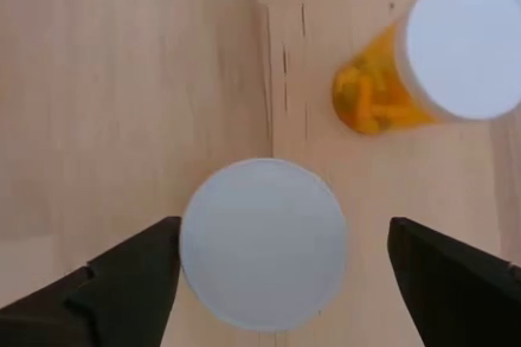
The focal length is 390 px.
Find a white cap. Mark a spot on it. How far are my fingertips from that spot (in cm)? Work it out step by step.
Where the fingertips would meet: at (292, 230), depth ≈ 10.9 cm
White cap: at (263, 227), depth ≈ 9.7 cm
Ahead = object depth - fingertip depth = 9.7 - 10.9 = -1.2 cm
Right of the fingertips ≈ -0.8 cm
Down from the fingertips ≈ -0.3 cm
Total distance = √(ahead² + right² + down²) = √((-1.2)² + (-0.8)² + (-0.3)²) = 1.5 cm
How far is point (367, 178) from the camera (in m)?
0.175
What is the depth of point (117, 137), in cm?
15.5
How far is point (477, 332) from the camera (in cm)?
7.1
